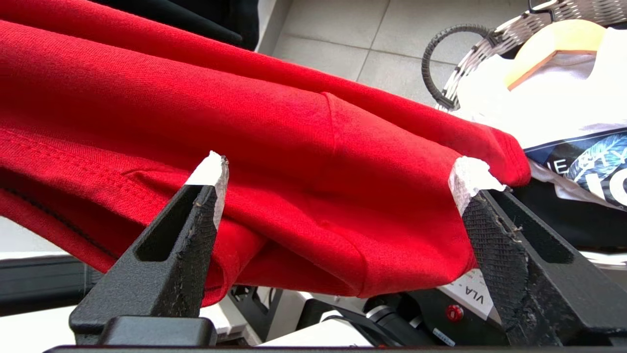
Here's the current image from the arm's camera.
| the spot at [588, 38] z-depth | 406 mm |
| the spot at [598, 104] distance from viewpoint | 388 mm |
| straight-line distance the spot at [381, 46] to the spot at [350, 65] | 141 mm |
